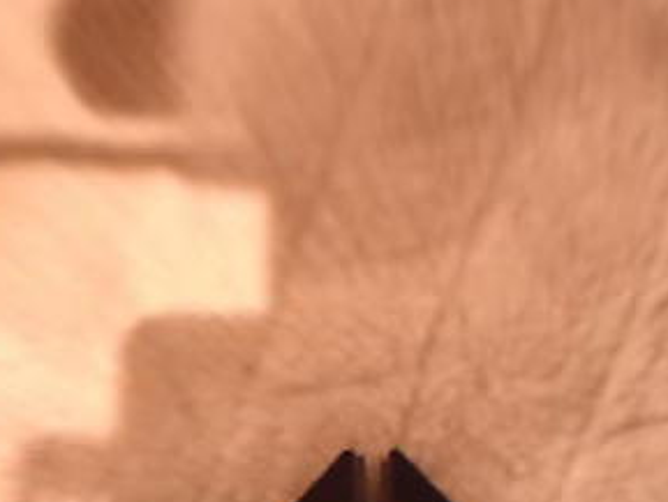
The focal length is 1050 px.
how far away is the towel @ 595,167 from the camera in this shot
From where the picture was taken, the towel @ 595,167 is about 5.6 inches away.
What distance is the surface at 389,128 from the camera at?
In camera coordinates, the surface at 389,128 has a depth of 5.9 inches.
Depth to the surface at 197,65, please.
Measured from the camera, the surface at 197,65 is 6.2 inches away.
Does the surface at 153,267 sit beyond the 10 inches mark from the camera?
no
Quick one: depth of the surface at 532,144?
The depth at the surface at 532,144 is 5.7 inches.
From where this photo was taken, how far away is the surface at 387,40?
The camera is separated from the surface at 387,40 by 5.9 inches.
